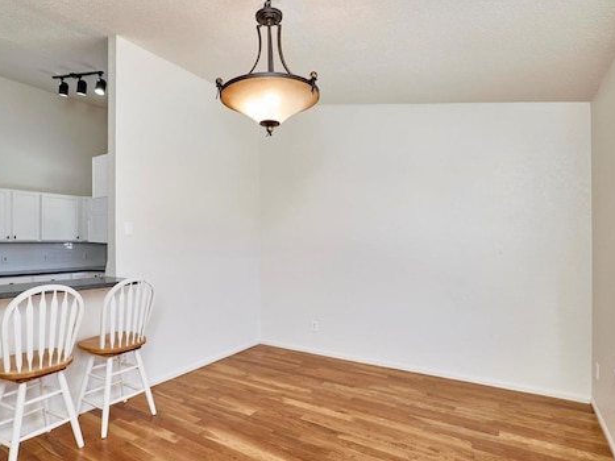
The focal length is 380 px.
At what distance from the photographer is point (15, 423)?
187cm

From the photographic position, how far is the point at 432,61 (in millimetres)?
2874

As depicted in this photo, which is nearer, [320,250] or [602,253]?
[602,253]

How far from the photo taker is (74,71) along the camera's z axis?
3.99m

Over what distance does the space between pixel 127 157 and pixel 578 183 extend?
367cm

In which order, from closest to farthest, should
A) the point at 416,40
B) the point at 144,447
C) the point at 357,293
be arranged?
the point at 144,447
the point at 416,40
the point at 357,293

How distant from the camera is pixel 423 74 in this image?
3093 mm

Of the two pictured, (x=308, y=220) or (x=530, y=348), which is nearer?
(x=530, y=348)

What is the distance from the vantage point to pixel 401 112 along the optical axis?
3.86 metres

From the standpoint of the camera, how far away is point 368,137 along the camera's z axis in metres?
4.01

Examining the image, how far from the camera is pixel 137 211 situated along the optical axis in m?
3.08

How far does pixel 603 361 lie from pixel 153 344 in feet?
11.2

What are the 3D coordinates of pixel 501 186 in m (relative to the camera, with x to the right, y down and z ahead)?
(1.70, -0.38, 3.49)

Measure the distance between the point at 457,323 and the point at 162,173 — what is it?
304cm

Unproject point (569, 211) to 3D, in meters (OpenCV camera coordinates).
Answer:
(2.13, -0.15, 3.26)

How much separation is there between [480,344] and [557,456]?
4.12 ft

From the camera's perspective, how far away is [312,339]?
14.0ft

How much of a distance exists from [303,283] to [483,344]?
1.89 meters

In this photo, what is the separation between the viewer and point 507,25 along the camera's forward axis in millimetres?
2353

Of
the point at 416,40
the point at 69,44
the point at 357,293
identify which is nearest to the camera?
the point at 416,40

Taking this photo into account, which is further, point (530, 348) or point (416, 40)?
point (530, 348)

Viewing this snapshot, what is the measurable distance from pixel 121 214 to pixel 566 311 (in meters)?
3.72

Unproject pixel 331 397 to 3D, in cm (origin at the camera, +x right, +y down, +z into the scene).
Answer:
(19, 137, 306)
